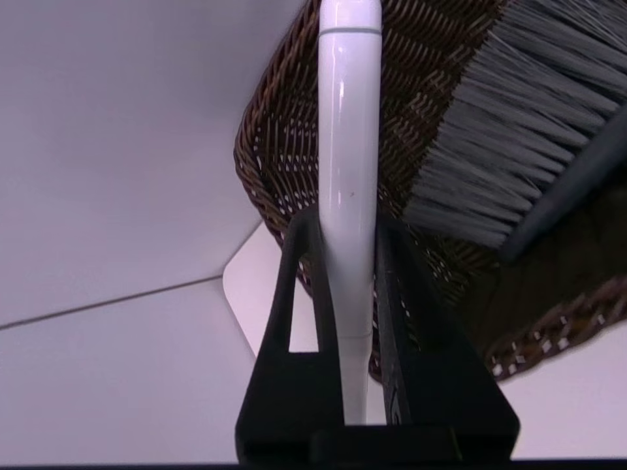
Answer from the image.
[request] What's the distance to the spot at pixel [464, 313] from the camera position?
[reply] 23.9cm
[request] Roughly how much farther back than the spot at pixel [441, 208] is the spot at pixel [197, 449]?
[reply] 15.5cm
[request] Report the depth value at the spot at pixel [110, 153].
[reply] 25.0cm
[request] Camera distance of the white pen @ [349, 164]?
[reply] 13.7cm
